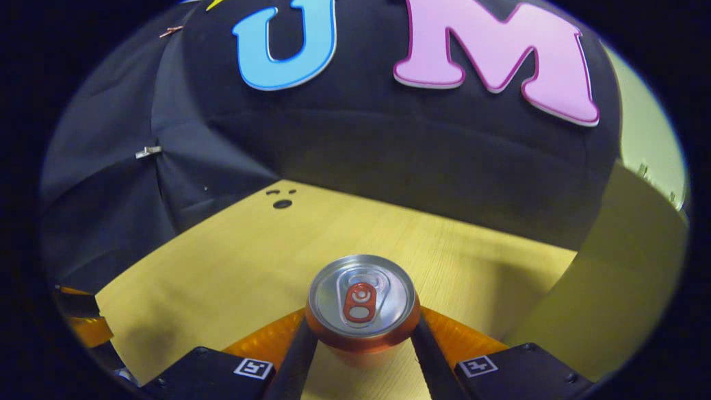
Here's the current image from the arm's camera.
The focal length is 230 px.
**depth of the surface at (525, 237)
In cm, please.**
Approx. 39.1 centimeters.

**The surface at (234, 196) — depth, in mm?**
Approx. 718 millimeters.

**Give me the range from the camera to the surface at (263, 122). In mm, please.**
Approx. 518 millimeters.

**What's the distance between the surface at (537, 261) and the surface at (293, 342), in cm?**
Approx. 48.7 centimeters.

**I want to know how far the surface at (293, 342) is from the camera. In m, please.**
Approx. 0.085 meters.

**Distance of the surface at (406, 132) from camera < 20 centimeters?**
Nope.

